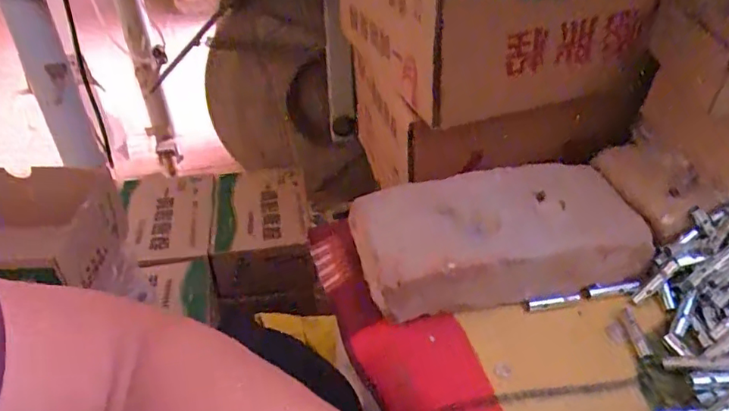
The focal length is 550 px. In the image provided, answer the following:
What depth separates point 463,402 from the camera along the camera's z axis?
36.9 cm

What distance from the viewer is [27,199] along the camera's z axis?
1.880 ft

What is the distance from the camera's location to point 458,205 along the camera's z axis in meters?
0.465

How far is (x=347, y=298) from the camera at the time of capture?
1.531 feet

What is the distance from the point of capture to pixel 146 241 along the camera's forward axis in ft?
2.377

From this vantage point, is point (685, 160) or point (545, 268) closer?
point (545, 268)

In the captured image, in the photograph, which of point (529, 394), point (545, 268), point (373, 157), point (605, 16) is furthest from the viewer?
point (373, 157)

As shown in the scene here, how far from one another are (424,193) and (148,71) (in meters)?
0.968

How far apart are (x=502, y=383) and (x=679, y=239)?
20.5cm

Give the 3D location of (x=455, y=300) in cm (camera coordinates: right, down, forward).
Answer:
(7.0, 7.4, 42.4)

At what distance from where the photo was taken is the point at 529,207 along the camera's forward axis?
46.2cm

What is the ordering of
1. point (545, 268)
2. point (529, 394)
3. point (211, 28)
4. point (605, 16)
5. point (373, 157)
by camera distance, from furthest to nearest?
1. point (373, 157)
2. point (211, 28)
3. point (605, 16)
4. point (545, 268)
5. point (529, 394)

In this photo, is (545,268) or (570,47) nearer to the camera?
(545,268)

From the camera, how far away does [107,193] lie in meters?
0.559

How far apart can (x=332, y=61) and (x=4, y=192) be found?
458mm

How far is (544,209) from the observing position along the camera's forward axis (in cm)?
46.1

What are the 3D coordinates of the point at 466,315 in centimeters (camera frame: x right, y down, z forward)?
(8.0, 8.7, 43.0)

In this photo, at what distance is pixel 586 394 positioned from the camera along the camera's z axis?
382 mm

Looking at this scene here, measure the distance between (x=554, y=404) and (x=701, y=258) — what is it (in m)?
0.180

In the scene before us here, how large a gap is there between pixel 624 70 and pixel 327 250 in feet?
1.068

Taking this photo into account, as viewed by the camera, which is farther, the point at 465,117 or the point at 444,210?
the point at 465,117

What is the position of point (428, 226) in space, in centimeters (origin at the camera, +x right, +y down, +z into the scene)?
(5.2, 1.7, 44.2)

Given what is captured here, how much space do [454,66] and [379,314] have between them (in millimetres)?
221
